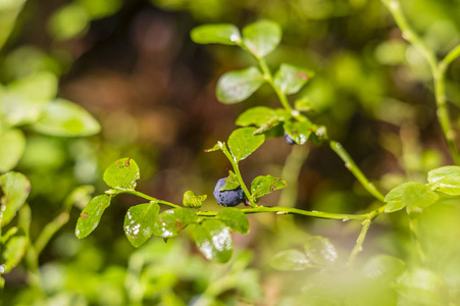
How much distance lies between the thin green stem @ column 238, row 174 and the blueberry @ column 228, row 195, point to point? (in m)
Roughly 0.006 meters
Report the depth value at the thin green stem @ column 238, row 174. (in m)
Roughly 0.121 meters
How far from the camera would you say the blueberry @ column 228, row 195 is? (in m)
Roughly 0.124 meters
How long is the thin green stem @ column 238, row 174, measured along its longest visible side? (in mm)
Roughly 15 millimeters
